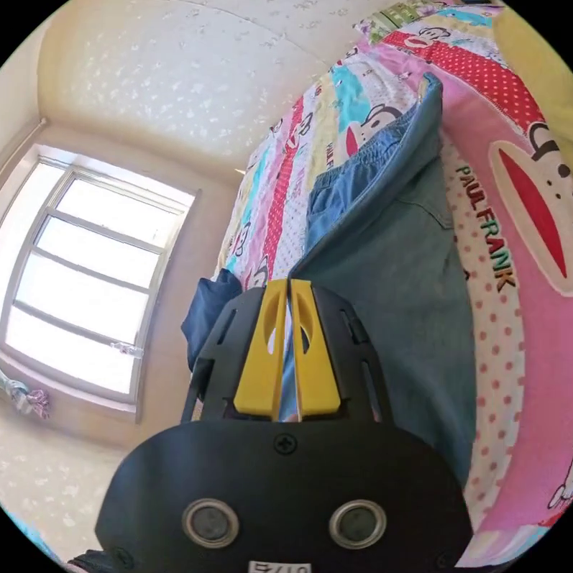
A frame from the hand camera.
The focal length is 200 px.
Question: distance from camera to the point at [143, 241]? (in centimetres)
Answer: ~146.7 centimetres

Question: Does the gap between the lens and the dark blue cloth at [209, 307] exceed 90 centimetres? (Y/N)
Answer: N

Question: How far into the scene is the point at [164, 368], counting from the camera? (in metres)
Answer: ~1.244 metres

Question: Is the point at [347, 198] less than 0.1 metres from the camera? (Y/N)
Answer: N

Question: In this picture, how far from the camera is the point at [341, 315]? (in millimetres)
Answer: ~91 millimetres

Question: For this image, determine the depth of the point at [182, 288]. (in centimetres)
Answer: ~142.7 centimetres

